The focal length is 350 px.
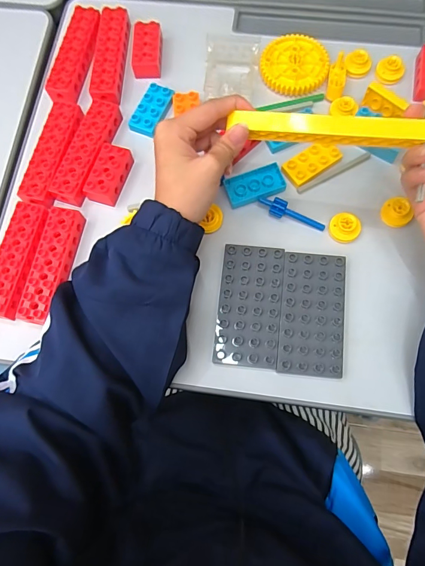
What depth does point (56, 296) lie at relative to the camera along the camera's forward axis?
304mm

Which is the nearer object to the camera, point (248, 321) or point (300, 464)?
point (248, 321)

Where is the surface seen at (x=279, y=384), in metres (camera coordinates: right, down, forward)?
(0.067, 0.102, 0.339)

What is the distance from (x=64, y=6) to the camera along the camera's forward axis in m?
0.522

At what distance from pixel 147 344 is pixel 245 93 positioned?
12.67 inches

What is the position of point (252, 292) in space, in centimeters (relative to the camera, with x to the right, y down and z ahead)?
(4.1, 1.2, 36.1)

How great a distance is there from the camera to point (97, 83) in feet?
1.486

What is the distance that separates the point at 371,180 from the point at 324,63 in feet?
0.515

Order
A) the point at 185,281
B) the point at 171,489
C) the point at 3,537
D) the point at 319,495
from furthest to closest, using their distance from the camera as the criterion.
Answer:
the point at 171,489, the point at 319,495, the point at 185,281, the point at 3,537

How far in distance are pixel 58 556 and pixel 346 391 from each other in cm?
27.7

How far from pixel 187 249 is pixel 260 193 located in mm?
134

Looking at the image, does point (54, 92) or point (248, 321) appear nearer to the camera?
point (248, 321)

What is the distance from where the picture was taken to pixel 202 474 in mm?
435

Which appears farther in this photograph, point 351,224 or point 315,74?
point 315,74

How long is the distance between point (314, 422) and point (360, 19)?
0.539 meters

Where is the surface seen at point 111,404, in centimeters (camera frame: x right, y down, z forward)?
(-8.7, 10.6, 29.8)

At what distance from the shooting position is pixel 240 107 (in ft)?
1.074

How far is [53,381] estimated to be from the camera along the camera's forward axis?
0.939 feet

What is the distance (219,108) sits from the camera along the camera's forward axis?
1.046 feet

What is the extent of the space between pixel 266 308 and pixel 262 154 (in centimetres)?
18.9

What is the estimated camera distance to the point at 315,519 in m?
0.341

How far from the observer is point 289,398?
33.7cm

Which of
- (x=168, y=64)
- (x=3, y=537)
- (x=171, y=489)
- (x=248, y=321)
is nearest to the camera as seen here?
(x=3, y=537)
